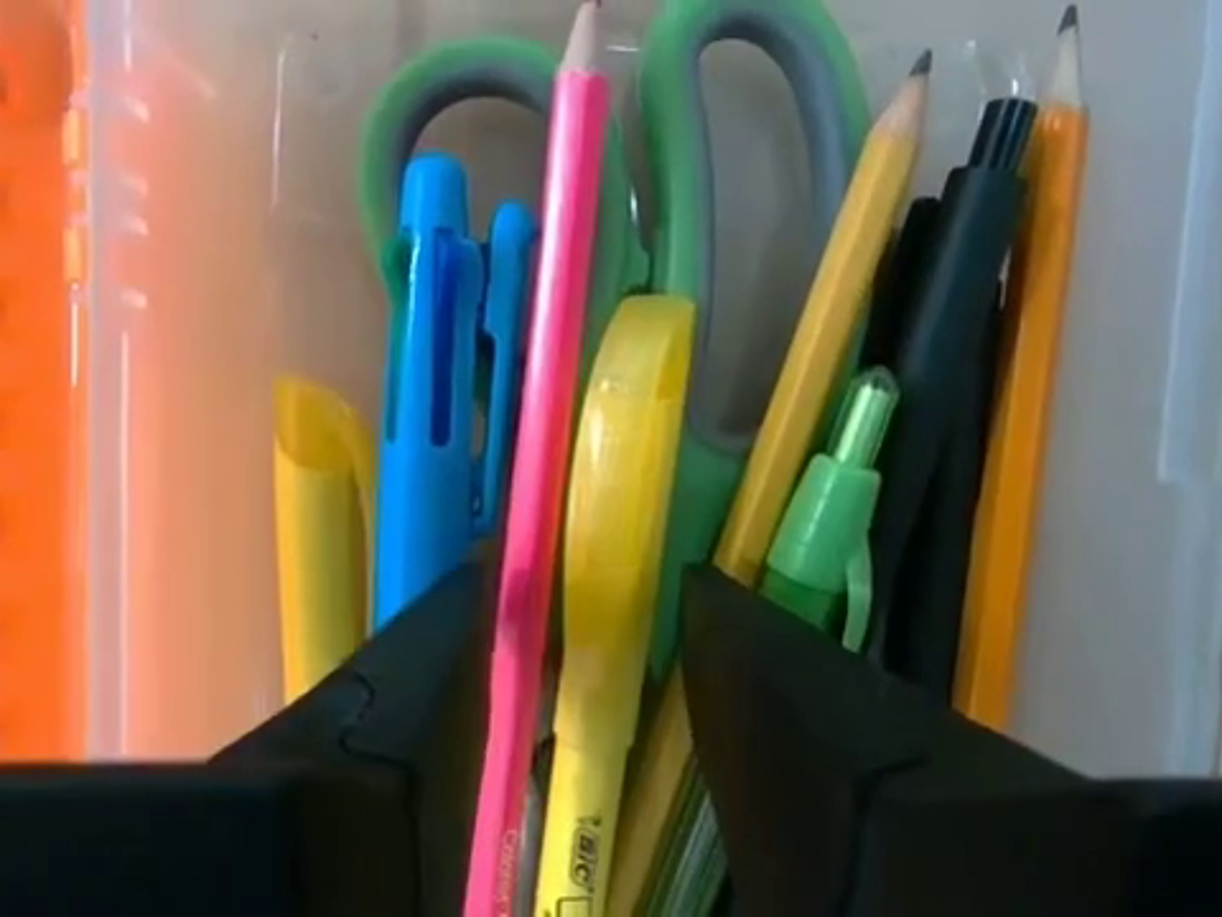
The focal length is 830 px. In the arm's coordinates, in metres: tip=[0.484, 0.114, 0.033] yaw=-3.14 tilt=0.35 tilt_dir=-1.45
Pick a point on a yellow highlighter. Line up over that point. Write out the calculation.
Yellow highlighter: pixel (622, 485)
Spot straight below the gripper: (598, 609)
Gap right in the image ≈ 0.002 m
Gap up in the image ≈ 0.017 m
Image right, in the arm's axes = (cos(yaw), sin(yaw)) = (cos(-3.14), sin(-3.14)) = (-1.000, -0.002)
Image up, in the arm's axes = (-sin(yaw), cos(yaw)) = (0.002, -1.000)
Move = gap right × image right + gap up × image up = 0.002 × (-1.000, -0.002) + 0.017 × (0.002, -1.000) = (-0.002, -0.017) m
New position = tip + move = (0.484, 0.114) + (-0.002, -0.017) = (0.482, 0.097) m
Length of the move = √((-0.002)² + (-0.017)²) = 0.017 m
Lined up before moving (within 0.02 m)? 0.017 < 0.02, so yes
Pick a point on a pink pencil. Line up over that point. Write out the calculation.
Pink pencil: pixel (543, 436)
Spot straight below the gripper: (598, 609)
Gap right in the image ≈ -0.007 m
Gap up in the image ≈ 0.023 m
Image right, in the arm's axes = (cos(yaw), sin(yaw)) = (cos(-3.14), sin(-3.14)) = (-1.000, -0.002)
Image up, in the arm's axes = (-sin(yaw), cos(yaw)) = (0.002, -1.000)
Move = gap right × image right + gap up × image up = -0.007 × (-1.000, -0.002) + 0.023 × (0.002, -1.000) = (0.007, -0.023) m
New position = tip + move = (0.484, 0.114) + (0.007, -0.023) = (0.491, 0.091) m
Length of the move = √(0.007² + (-0.023)²) = 0.024 m
Lined up before moving (within 0.02 m)? 0.024 ≥ 0.02, so no
